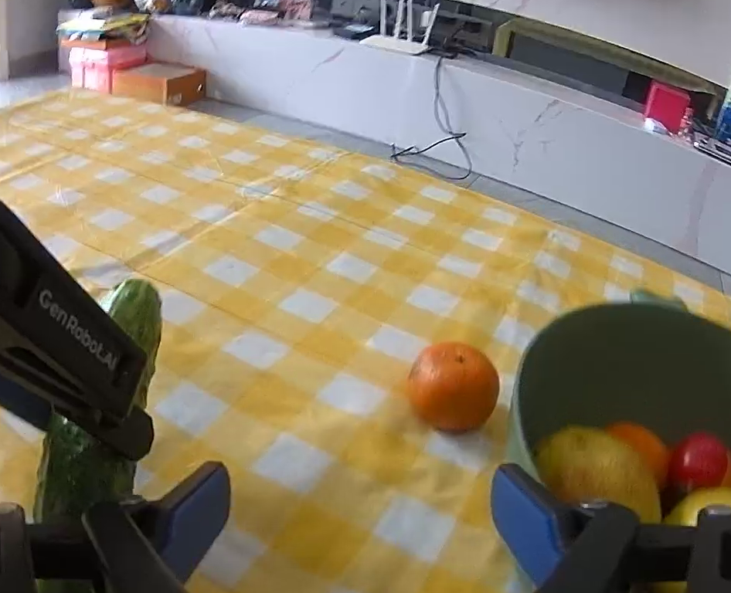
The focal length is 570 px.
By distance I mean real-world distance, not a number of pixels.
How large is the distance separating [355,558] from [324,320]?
0.532 ft

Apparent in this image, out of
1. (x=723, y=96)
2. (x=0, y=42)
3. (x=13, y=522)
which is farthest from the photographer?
(x=0, y=42)

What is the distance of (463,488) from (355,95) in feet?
5.523

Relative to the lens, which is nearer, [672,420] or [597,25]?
[672,420]

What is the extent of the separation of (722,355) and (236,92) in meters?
1.977

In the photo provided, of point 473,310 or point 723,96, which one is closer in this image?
point 473,310

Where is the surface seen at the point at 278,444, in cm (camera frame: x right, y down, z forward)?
(-4.1, 7.0, 26.6)

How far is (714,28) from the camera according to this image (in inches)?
54.48

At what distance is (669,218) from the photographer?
1496 millimetres

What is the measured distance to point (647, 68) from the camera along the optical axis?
155.9cm

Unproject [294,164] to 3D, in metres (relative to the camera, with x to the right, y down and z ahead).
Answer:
(-0.068, -0.127, 0.544)

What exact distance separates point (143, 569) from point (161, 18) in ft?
7.614

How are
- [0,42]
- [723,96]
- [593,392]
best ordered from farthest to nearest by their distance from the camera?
1. [0,42]
2. [723,96]
3. [593,392]

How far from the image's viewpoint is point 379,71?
1700mm

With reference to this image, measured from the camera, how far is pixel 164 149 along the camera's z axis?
1.791 ft

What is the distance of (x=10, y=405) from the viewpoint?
0.190 meters

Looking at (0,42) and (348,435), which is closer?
(348,435)

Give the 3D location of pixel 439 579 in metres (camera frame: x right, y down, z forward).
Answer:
(0.031, 0.115, 0.216)

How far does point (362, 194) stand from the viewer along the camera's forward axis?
507 millimetres

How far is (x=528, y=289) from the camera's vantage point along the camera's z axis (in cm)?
41.4

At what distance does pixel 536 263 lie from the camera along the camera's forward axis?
0.448 meters

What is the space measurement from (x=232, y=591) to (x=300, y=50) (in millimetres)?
1843

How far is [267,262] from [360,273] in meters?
0.064
